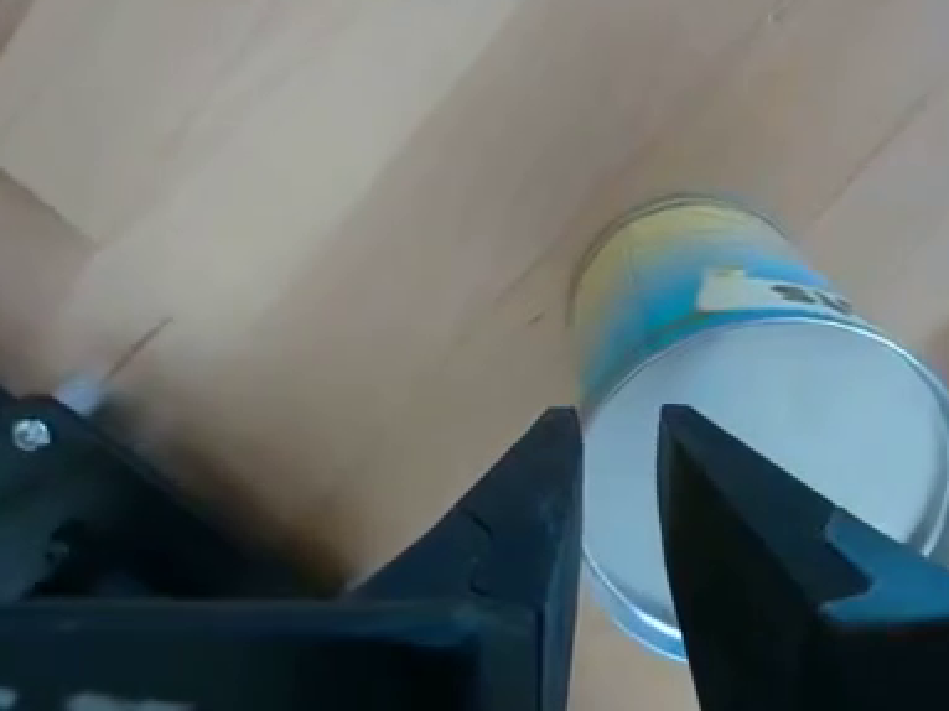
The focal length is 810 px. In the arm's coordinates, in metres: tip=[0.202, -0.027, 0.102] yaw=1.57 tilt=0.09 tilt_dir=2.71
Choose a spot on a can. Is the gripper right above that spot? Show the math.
Can: at (719, 330)
Where the gripper would land: (592, 375)
Gap right in the image ≈ 0.020 m
Gap up in the image ≈ 0.009 m
Image right, in the arm's axes = (cos(yaw), sin(yaw)) = (cos(1.57), sin(1.57)) = (0.001, 1.000)
Image up, in the arm's axes = (-sin(yaw), cos(yaw)) = (-1.000, 0.001)
Move = gap right × image right + gap up × image up = 0.020 × (0.001, 1.000) + 0.009 × (-1.000, 0.001) = (-0.009, 0.020) m
Goal = tip + move = (0.202, -0.027) + (-0.009, 0.020) = (0.193, -0.007) m
Length of the move = √((-0.009)² + 0.020²) = 0.022 m
Lined up (within 0.02 m)? 0.022 ≥ 0.02, so no
